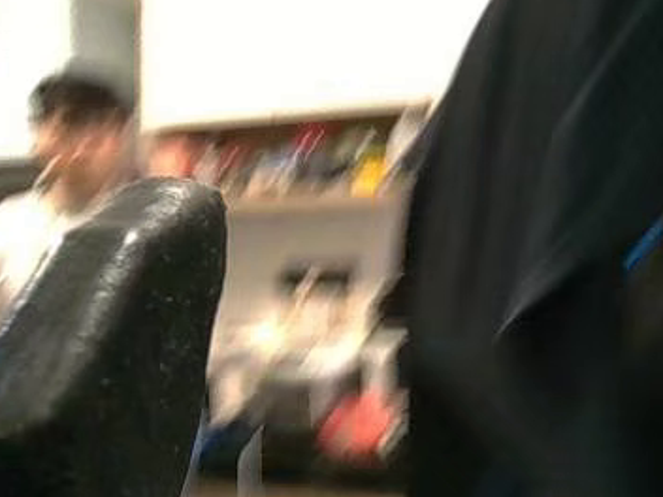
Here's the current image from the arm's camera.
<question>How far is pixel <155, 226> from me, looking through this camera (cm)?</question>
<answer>7.7 centimeters.</answer>
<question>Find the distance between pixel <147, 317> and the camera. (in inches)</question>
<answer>2.8 inches.</answer>
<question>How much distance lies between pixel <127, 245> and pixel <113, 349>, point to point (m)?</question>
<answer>0.011 meters.</answer>
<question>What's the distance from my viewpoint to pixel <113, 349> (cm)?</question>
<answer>6.6 centimeters.</answer>
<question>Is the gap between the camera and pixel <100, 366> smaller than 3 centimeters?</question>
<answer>No.</answer>
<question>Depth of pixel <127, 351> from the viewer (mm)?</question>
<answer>68 millimeters.</answer>
